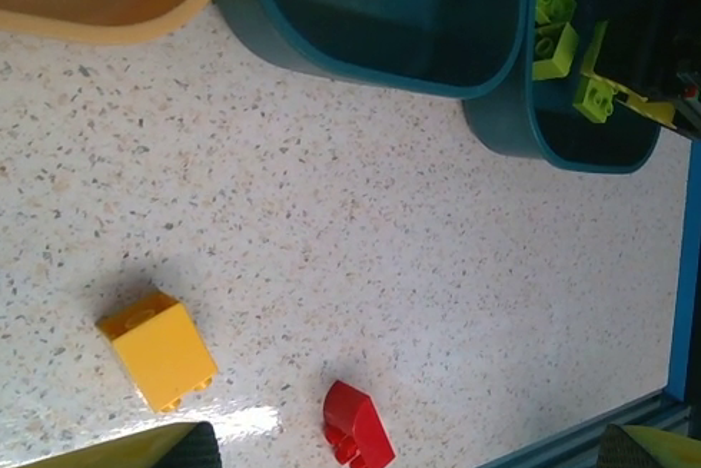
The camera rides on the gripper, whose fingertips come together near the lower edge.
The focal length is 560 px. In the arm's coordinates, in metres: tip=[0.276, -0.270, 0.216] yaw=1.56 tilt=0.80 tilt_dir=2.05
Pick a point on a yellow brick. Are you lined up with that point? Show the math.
Yellow brick: pixel (158, 351)
Going straight down, the gripper lands at: (102, 281)
Error right in the picture ≈ 0.012 m
Error up in the picture ≈ -0.027 m
Picture right, in the arm's axes = (cos(yaw), sin(yaw)) = (cos(1.56), sin(1.56)) = (0.011, 1.000)
Picture up, in the arm's axes = (-sin(yaw), cos(yaw)) = (-1.000, 0.011)
Move = error right * picture right + error up * picture up = 0.012 * (0.011, 1.000) + (-0.027) * (-1.000, 0.011) = (0.027, 0.012) m
Target = tip + move = (0.276, -0.270) + (0.027, 0.012) = (0.303, -0.258) m
Length of the move = sqrt(0.027^2 + 0.012^2) = 0.030 m
Lined up (within 0.02 m)? 0.030 >= 0.02, so no
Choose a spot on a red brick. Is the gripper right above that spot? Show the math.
Red brick: pixel (358, 427)
Going straight down, the gripper lands at: (102, 281)
Error right in the picture ≈ 0.115 m
Error up in the picture ≈ -0.092 m
Picture right, in the arm's axes = (cos(yaw), sin(yaw)) = (cos(1.56), sin(1.56)) = (0.011, 1.000)
Picture up, in the arm's axes = (-sin(yaw), cos(yaw)) = (-1.000, 0.011)
Move = error right * picture right + error up * picture up = 0.115 * (0.011, 1.000) + (-0.092) * (-1.000, 0.011) = (0.093, 0.114) m
Target = tip + move = (0.276, -0.270) + (0.093, 0.114) = (0.369, -0.156) m
Length of the move = sqrt(0.093^2 + 0.114^2) = 0.147 m
Lined up (within 0.02 m)? 0.147 >= 0.02, so no
